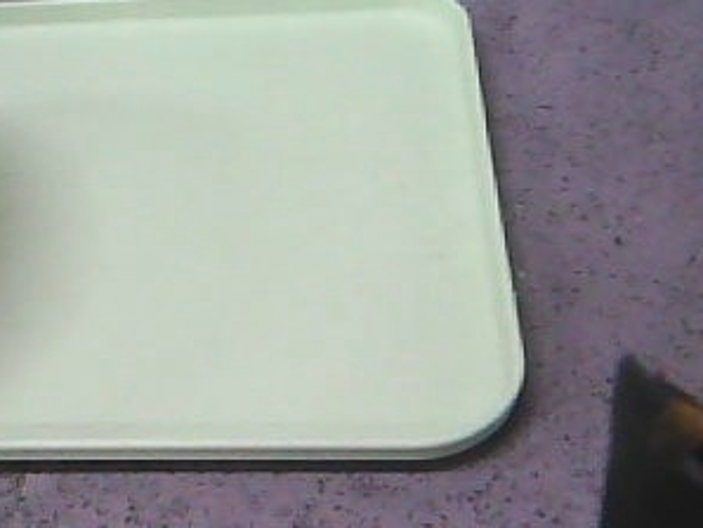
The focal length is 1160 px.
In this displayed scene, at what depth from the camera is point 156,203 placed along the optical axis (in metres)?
0.432

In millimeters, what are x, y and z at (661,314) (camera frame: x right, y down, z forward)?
(98, 15, 386)

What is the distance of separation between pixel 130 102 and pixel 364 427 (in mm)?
199

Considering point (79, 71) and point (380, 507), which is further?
point (79, 71)

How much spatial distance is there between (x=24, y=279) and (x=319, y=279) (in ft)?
0.342

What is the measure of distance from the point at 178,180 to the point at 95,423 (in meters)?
0.119

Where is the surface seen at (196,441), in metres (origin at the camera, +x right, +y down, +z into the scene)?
(-0.044, 0.051, 0.335)

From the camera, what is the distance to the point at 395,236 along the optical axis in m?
0.413

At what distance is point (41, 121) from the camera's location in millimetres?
471

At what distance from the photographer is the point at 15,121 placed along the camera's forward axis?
47.2 cm

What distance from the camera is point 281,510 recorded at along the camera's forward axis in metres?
0.334

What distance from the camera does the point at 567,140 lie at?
45.7 cm

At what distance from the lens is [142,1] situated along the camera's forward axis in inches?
20.71

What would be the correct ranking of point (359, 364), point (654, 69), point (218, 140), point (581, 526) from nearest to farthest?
1. point (581, 526)
2. point (359, 364)
3. point (218, 140)
4. point (654, 69)

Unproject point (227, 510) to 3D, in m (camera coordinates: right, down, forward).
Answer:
(-0.035, 0.069, 0.334)

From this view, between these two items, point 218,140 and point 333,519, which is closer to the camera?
point 333,519

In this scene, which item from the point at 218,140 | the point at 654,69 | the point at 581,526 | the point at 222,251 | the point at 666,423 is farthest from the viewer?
the point at 654,69

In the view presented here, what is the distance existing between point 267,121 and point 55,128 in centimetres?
8.8

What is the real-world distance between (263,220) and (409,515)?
133 mm

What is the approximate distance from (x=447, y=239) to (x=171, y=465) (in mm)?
128

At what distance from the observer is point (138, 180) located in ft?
1.449

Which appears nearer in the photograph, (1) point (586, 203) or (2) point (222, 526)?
(2) point (222, 526)

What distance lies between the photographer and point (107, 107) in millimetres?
479
